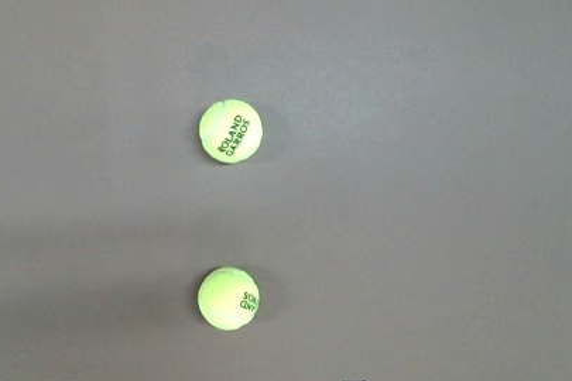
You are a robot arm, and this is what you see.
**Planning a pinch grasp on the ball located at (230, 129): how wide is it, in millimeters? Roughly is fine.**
66 mm.

